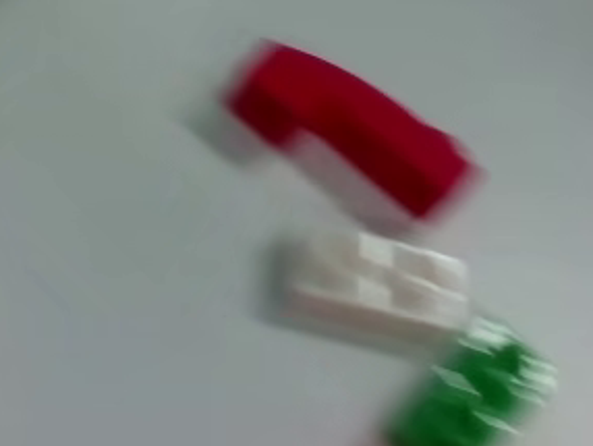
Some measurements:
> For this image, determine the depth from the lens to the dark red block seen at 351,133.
It's roughly 25.7 cm from the lens.
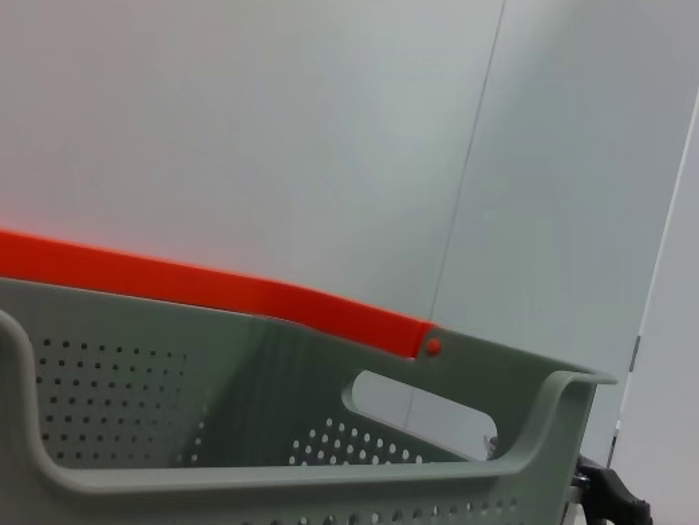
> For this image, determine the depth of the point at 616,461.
It's roughly 93.4 cm from the lens.
